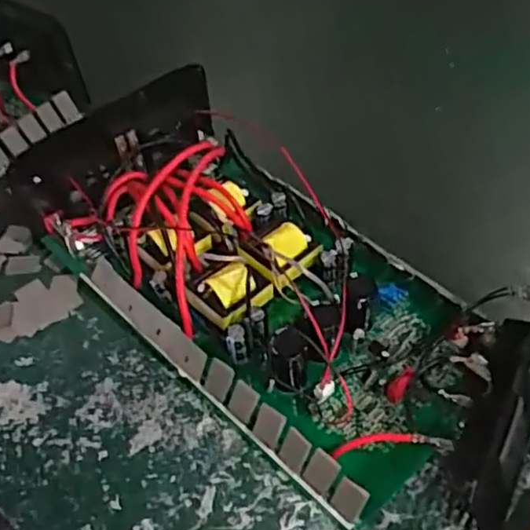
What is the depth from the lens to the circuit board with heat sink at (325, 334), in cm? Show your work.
Edge pixels: (133, 164), (442, 450)
Actual span across the line of sight ≈ 29.7 cm
Span in pixels = √((442 - 133)² + (450 - 164)²) = 421 px
Focal length ≈ 630 px
Distance from the camera = focal length × actual span / span in pixels = 630 × 29.7 / 421 = 44.4 cm
